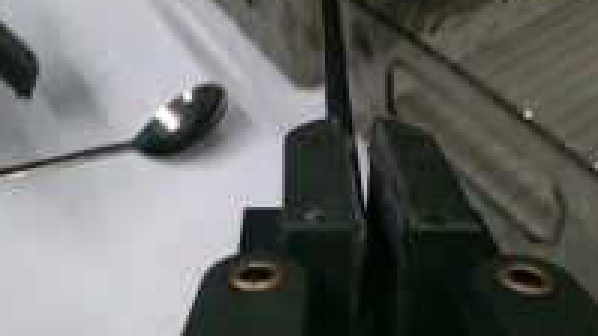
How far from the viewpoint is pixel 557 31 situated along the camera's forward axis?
33.5cm

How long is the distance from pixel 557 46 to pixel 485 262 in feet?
0.936

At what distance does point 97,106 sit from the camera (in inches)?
13.17

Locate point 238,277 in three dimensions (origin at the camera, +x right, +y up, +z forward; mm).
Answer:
(-6, -11, 69)

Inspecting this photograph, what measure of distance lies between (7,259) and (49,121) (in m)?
0.083

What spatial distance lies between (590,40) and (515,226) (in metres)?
0.154

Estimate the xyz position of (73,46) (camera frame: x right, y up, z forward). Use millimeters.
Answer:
(-131, 71, 372)

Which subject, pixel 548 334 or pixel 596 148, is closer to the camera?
pixel 548 334

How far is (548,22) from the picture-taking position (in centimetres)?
34.0

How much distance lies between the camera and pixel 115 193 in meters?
0.293

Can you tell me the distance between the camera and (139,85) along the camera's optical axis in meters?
0.342

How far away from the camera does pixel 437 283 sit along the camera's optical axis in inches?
2.94

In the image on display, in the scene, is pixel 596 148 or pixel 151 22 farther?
pixel 151 22

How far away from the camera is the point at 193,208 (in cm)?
28.2

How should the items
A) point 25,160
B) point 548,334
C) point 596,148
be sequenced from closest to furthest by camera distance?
1. point 548,334
2. point 596,148
3. point 25,160

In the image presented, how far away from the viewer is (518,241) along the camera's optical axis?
226 mm

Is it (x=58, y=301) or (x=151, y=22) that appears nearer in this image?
(x=58, y=301)

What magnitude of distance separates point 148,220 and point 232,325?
0.226 m

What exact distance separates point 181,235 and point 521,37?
0.651ft

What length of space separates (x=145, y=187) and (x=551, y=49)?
0.209 meters

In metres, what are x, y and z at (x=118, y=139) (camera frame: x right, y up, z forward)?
(-0.088, 0.014, 0.316)

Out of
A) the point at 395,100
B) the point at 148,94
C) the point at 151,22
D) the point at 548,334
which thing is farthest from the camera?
the point at 151,22

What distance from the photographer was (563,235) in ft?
0.665
